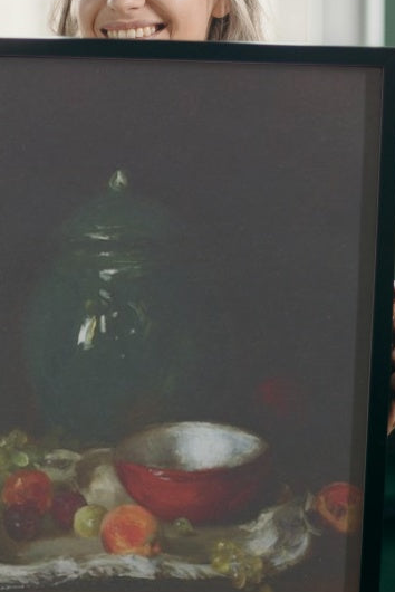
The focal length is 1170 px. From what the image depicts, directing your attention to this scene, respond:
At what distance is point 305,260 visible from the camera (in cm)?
92

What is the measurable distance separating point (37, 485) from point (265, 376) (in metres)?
0.20

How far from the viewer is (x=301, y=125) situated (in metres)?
0.91

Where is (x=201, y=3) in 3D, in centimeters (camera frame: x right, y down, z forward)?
(0, -28, 113)

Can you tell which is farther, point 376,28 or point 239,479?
point 376,28

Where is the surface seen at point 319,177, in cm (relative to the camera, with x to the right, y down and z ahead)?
(10, -9, 92)

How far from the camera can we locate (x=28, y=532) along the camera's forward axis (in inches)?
37.1

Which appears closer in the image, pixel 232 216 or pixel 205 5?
pixel 232 216

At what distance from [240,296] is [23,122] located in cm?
22

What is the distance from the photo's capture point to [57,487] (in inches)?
36.9

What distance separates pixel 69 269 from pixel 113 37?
0.82ft

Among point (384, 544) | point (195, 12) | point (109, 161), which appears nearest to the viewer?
point (109, 161)

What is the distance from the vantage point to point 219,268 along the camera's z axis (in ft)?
3.03

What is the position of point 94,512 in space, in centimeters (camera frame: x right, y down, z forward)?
(-8, 17, 94)

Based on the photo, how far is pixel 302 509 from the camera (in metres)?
0.94

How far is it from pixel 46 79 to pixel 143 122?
8 cm

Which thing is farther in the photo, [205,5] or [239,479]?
[205,5]

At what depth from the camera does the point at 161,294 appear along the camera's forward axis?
923 millimetres

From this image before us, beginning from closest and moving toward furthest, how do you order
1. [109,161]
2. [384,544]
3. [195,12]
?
[109,161] → [195,12] → [384,544]

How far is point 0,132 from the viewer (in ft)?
2.99

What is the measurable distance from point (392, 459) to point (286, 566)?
1622 millimetres

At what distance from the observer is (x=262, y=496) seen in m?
0.94

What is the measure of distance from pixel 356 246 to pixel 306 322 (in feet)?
0.23
